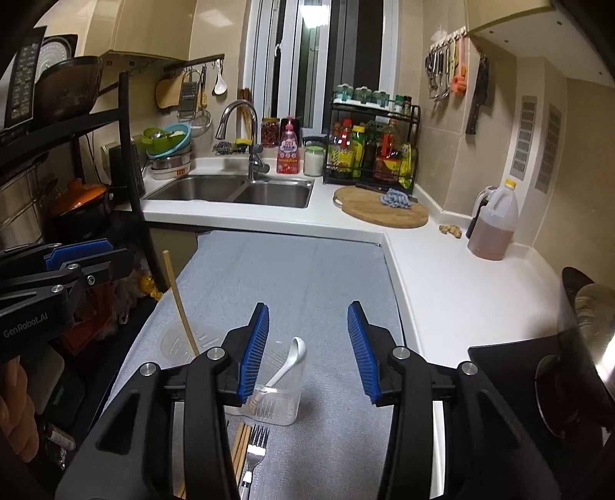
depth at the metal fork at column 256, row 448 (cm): 22.7
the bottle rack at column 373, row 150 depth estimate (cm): 95.4
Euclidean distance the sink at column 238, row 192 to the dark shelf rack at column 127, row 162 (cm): 46.7
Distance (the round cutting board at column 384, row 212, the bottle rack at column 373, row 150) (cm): 39.7
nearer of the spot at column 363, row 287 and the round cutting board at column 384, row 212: spot at column 363, row 287
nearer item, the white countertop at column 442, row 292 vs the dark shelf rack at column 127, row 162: white countertop
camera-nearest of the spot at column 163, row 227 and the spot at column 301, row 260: spot at column 301, row 260
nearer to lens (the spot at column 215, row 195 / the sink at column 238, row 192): sink at column 238, row 192
